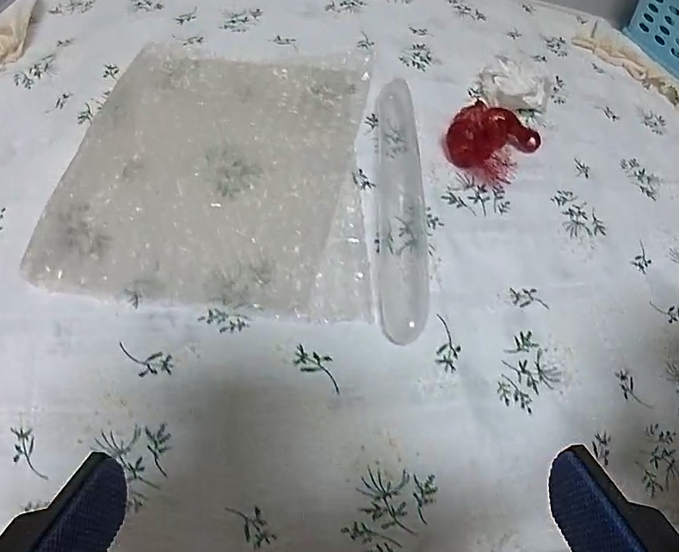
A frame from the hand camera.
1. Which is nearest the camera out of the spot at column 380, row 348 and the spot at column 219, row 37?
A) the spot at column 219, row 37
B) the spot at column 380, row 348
B
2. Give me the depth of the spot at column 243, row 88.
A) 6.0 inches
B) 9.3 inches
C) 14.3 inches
C
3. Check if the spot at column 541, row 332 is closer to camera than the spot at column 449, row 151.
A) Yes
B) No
A
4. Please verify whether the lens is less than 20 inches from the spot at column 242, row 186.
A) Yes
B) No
A
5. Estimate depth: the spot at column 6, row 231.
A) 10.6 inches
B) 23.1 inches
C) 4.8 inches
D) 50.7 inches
A
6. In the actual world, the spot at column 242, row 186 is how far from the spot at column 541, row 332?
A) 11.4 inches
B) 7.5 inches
B
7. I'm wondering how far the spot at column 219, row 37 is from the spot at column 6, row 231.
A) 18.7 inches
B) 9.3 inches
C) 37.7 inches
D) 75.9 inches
B
